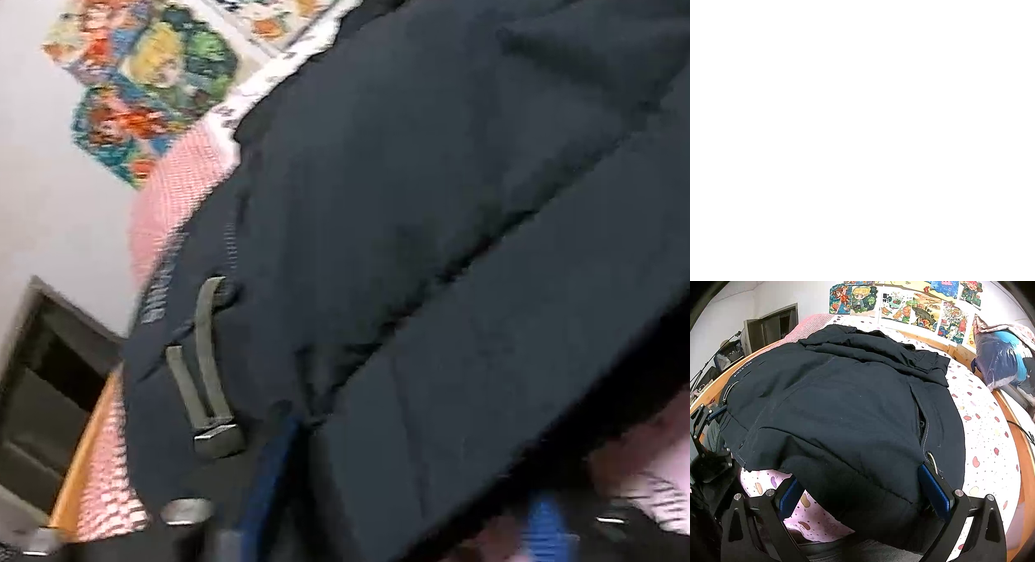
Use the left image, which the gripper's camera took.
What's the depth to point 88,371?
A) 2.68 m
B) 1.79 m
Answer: B
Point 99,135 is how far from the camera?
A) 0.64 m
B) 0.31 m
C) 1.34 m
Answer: C
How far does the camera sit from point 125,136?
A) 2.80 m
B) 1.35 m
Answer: B
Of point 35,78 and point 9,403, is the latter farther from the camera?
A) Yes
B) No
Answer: A
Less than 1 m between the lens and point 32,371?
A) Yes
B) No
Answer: B
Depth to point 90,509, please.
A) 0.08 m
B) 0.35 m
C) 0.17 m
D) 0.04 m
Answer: B
